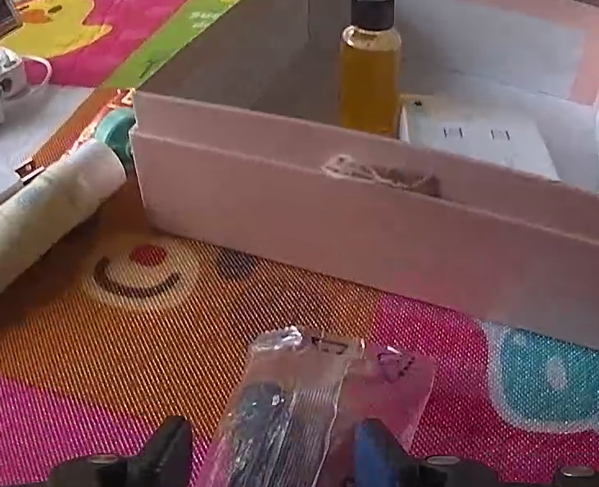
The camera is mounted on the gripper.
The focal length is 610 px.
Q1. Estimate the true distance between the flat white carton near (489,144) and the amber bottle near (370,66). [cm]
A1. 6.5 cm

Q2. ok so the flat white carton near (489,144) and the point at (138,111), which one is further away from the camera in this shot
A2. the flat white carton near (489,144)

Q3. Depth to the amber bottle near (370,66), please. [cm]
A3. 27.7 cm

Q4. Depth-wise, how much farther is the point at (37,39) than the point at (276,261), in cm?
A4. 17.2 cm

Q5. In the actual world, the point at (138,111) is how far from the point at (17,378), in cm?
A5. 11.0 cm

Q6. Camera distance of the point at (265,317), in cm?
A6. 22.9 cm

